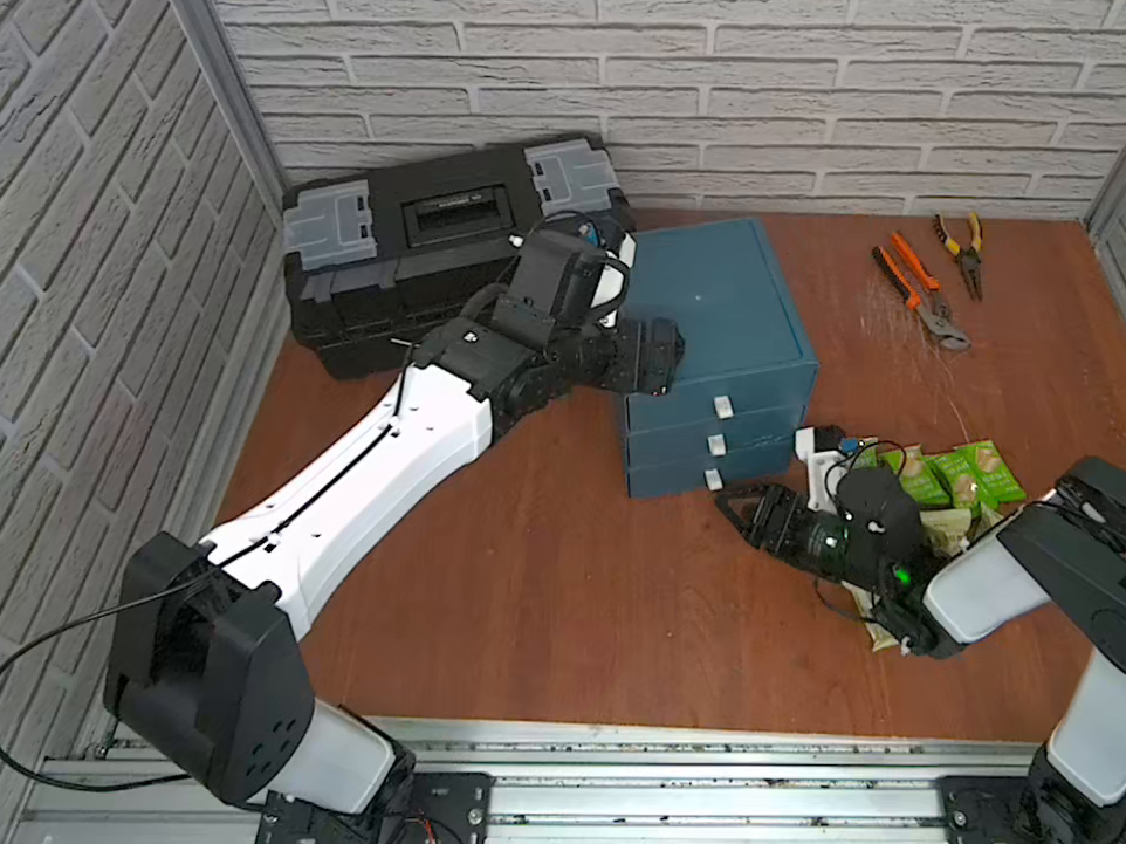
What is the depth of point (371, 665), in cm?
84.5
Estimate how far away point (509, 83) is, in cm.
110.1
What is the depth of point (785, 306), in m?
0.848
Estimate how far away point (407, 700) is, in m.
0.822
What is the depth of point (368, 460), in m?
0.501
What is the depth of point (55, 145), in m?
0.778
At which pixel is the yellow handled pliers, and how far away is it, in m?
(970, 268), 1.170 m
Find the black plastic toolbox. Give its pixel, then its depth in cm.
(375, 266), 94.2 cm
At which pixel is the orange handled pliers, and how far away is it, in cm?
(920, 289), 114.9 cm
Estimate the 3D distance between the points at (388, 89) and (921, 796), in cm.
100.2
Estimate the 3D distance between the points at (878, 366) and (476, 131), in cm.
62.0
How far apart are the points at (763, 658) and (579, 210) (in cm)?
52.6
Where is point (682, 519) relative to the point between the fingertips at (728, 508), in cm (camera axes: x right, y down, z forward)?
-4.9, 1.7, 2.2
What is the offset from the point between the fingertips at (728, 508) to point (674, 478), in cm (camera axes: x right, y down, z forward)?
-5.8, -3.3, 0.1
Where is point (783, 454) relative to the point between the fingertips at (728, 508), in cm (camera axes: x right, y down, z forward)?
5.6, -6.3, -2.4
